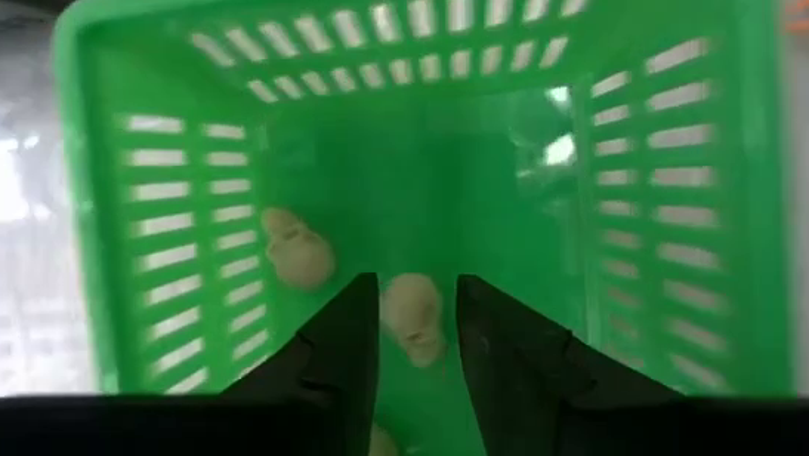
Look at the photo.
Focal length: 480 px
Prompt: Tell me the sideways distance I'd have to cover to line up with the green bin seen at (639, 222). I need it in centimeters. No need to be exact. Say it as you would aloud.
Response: right five centimetres

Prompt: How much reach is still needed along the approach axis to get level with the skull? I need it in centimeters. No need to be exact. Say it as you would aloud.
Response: one centimetre

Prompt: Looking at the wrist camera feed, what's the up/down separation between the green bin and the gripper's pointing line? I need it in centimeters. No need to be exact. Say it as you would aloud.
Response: up two centimetres

